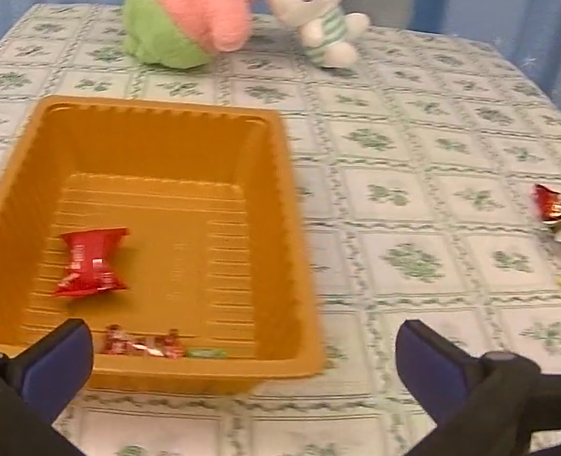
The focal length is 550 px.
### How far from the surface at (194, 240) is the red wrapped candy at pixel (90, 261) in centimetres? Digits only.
9.7

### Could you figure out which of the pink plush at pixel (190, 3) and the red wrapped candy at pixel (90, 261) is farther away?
pink plush

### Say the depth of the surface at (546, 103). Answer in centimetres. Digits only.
74.1

